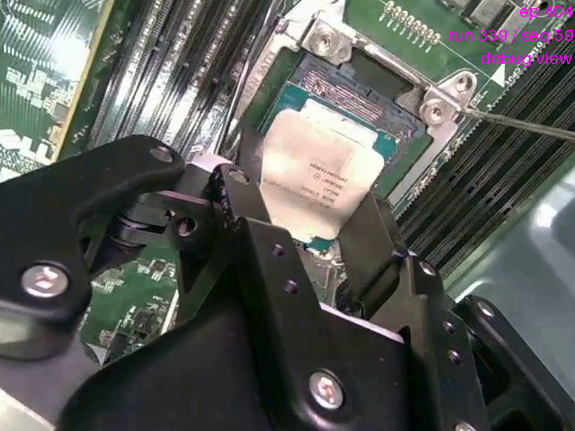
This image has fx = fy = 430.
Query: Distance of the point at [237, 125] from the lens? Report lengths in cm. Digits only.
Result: 15.3
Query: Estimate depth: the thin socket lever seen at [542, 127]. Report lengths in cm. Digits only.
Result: 16.1
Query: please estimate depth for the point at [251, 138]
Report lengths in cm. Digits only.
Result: 15.0
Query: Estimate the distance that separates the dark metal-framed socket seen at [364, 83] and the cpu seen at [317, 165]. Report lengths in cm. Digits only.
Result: 3.2
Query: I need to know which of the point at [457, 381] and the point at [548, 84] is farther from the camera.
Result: point at [548, 84]
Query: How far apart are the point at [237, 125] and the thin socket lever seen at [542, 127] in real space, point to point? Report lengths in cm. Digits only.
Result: 11.5
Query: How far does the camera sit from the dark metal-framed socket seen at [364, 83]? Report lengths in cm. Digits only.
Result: 14.5
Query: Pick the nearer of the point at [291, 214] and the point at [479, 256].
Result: point at [291, 214]
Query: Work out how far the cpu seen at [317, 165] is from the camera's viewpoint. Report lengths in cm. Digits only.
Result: 14.9
